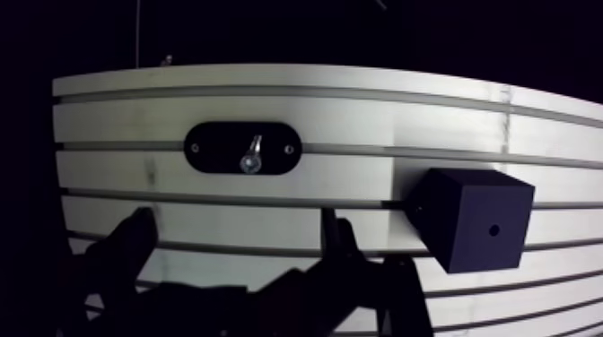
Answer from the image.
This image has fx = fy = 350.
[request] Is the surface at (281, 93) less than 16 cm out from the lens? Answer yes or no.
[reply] No.
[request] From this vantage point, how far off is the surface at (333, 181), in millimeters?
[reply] 308
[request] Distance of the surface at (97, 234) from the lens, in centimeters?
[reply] 32.7
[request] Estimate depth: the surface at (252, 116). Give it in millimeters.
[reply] 297
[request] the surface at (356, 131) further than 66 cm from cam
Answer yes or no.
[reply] No.
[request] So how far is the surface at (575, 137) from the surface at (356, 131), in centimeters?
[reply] 26.2
